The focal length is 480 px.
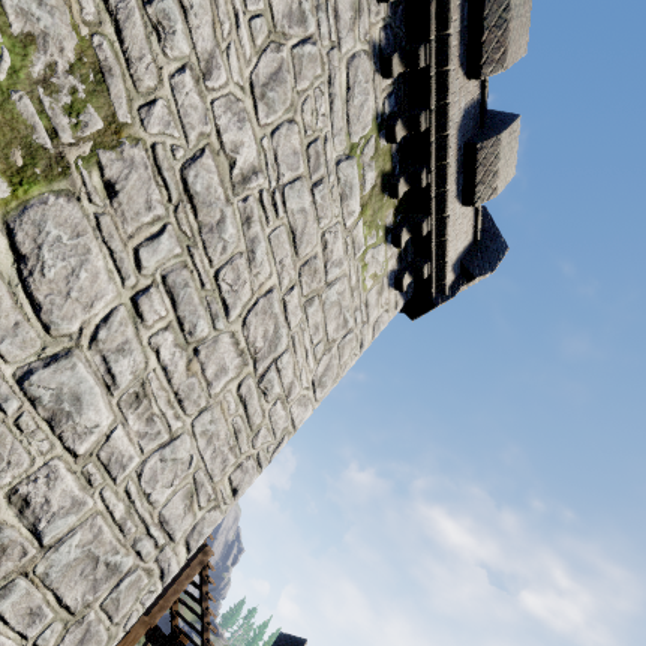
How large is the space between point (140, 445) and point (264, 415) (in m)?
2.19

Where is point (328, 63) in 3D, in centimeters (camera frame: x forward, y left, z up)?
(618, -6, 343)

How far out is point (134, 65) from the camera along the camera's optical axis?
4.02 metres

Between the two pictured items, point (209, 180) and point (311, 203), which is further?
point (311, 203)

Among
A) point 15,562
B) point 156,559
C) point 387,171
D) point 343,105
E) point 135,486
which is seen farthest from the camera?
point 387,171

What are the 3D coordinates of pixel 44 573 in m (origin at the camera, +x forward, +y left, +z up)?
(4.74, 2.79, -2.49)

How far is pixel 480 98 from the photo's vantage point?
9.48 m

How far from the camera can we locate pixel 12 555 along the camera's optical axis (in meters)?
4.39

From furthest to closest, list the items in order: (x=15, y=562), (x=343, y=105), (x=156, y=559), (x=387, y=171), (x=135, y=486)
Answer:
(x=387, y=171), (x=343, y=105), (x=156, y=559), (x=135, y=486), (x=15, y=562)

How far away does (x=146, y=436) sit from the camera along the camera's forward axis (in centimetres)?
535

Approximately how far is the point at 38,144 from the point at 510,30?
8.23 metres

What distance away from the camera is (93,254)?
4.21 meters

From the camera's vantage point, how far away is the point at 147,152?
4369 millimetres

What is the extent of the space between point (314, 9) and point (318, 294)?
3821mm

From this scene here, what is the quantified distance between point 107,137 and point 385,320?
677 cm

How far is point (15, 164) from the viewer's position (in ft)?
11.4

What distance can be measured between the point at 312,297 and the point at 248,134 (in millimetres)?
2766

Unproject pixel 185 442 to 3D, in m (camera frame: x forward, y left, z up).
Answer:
(5.90, 1.72, -1.47)

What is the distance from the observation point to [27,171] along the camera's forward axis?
356cm

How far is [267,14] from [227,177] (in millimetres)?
1831

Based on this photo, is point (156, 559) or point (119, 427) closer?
point (119, 427)

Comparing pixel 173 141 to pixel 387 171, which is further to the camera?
pixel 387 171

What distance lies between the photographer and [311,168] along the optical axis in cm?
647
